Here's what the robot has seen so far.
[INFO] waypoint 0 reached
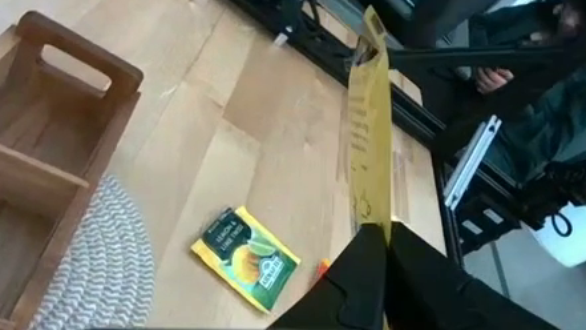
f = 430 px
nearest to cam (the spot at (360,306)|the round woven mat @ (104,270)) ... the spot at (360,306)
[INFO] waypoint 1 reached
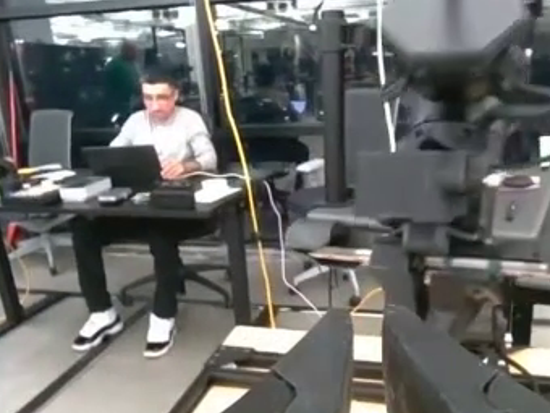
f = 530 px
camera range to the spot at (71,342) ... 111.3 inches
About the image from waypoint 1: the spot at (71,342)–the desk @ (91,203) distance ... 37.0 inches
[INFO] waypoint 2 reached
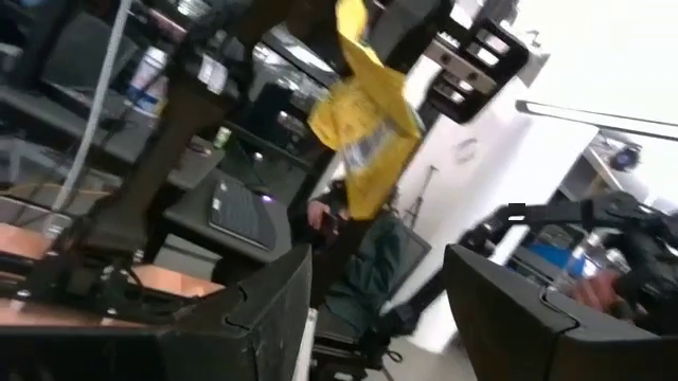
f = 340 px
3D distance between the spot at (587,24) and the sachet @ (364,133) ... 138.4 inches
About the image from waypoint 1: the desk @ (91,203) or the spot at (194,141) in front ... the desk @ (91,203)
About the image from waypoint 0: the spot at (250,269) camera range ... 13.1 inches
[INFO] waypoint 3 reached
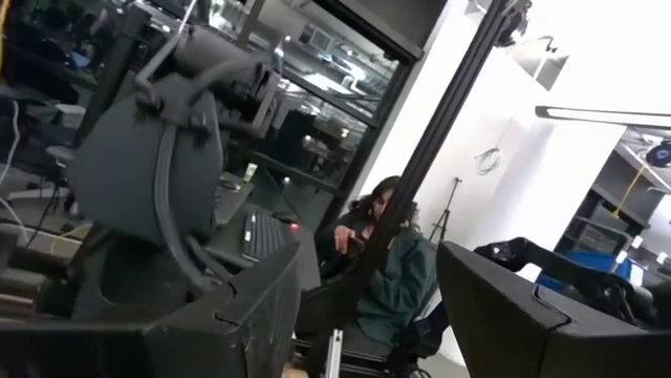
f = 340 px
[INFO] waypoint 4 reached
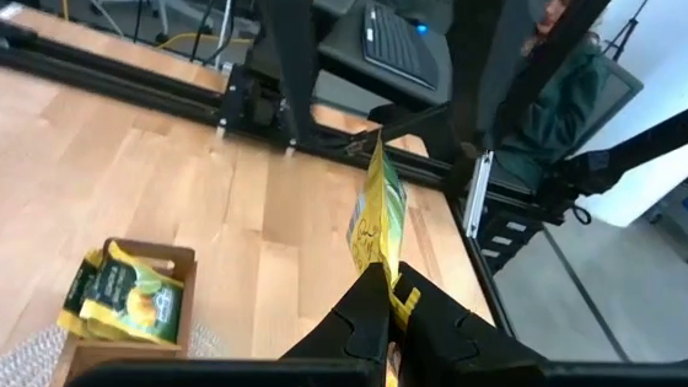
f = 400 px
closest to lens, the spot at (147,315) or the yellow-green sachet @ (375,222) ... the yellow-green sachet @ (375,222)
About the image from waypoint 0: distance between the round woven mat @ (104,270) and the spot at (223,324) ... 3.4 inches
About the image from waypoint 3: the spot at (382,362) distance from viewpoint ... 34.2 inches
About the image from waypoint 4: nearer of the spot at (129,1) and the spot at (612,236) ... the spot at (129,1)
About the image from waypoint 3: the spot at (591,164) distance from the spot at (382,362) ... 109.3 inches
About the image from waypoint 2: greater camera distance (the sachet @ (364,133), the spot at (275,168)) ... the spot at (275,168)
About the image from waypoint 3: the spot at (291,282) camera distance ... 3.4 inches
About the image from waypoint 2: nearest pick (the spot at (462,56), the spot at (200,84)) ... the spot at (462,56)
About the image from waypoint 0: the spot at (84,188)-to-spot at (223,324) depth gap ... 2.6 inches
